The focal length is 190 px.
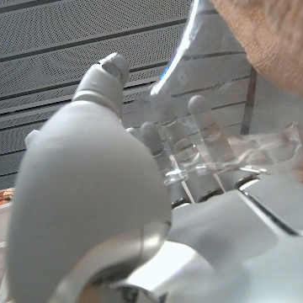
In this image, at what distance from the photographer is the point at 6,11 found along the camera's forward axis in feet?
3.253

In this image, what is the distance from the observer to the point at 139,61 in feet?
3.968

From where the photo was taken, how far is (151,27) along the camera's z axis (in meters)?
1.099

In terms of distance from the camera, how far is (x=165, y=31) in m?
1.119

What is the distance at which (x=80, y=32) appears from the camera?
3.559 ft

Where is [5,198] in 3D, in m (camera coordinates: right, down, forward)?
(-0.551, 0.166, 0.709)

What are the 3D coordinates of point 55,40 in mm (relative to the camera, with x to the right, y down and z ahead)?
(-549, -583, 1096)

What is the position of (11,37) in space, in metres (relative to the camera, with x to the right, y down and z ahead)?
(-0.776, -0.579, 1.060)

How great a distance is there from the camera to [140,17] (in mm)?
1066

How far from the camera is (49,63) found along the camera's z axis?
3.808 ft

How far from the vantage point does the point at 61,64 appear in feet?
3.849

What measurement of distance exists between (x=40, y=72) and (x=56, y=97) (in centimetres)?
15.8

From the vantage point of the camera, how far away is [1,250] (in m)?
0.570
